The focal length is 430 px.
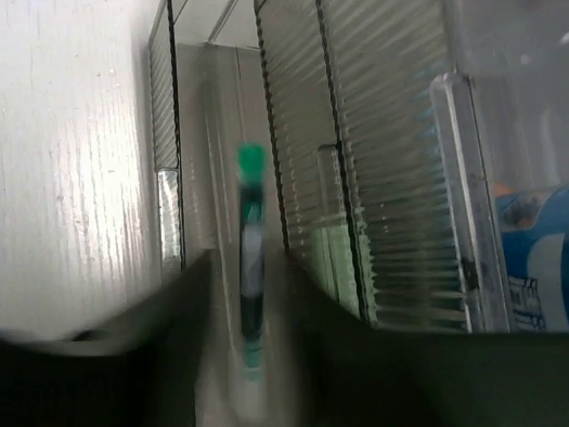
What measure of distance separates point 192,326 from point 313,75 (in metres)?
0.096

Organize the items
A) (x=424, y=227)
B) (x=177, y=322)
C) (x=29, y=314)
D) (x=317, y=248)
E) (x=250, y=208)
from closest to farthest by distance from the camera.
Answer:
(x=177, y=322) < (x=424, y=227) < (x=250, y=208) < (x=317, y=248) < (x=29, y=314)

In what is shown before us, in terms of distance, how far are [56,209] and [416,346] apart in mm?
204

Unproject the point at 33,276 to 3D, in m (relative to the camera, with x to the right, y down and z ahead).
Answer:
(-0.117, 0.029, 0.190)

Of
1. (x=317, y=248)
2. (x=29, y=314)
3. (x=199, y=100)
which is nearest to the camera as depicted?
(x=317, y=248)

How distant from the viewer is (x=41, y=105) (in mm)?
201

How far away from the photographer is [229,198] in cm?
23.3

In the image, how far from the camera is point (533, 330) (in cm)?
12.0

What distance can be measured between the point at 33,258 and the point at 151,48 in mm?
119

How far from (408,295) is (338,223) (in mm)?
37

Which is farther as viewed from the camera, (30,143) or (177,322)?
(30,143)

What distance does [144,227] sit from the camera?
215 mm

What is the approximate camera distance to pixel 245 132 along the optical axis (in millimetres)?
241

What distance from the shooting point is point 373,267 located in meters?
0.128

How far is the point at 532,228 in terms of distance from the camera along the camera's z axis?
0.130 metres

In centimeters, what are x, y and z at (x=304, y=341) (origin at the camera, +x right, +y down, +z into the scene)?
(0.3, 2.2, 7.4)

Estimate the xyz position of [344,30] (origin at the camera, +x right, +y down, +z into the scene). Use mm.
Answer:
(18, -56, 131)

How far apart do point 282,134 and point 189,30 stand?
3.60 inches

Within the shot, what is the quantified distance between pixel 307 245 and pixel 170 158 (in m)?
0.069

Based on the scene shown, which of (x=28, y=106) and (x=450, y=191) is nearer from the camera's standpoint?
(x=450, y=191)

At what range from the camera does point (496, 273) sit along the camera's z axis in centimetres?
9.2

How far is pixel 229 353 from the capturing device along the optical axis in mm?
224
